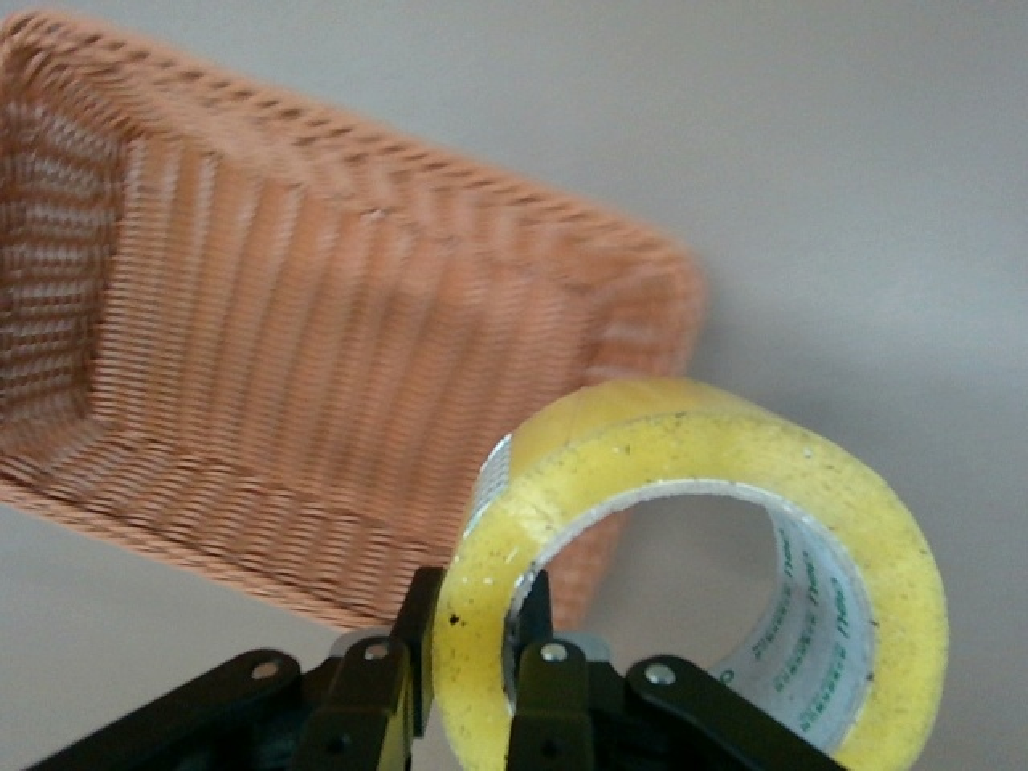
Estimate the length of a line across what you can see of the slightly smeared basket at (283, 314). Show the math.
Physical size ≈ 24.5 cm
Edge pixels: (204, 574), (370, 123)
Size in pixels = √((370 − 204)² + (574 − 123)²) = 481 px
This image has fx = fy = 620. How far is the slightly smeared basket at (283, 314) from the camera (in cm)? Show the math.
Depth = focal length × physical size / size in pixels = 620 × 24.5 / 481 = 31.6 cm
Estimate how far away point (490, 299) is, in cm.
34.1
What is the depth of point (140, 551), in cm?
33.0
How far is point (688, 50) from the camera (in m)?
0.312
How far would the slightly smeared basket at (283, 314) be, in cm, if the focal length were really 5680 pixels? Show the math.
Depth = focal length × physical size / size in pixels = 5680 × 24.5 / 481 = 289.3 cm
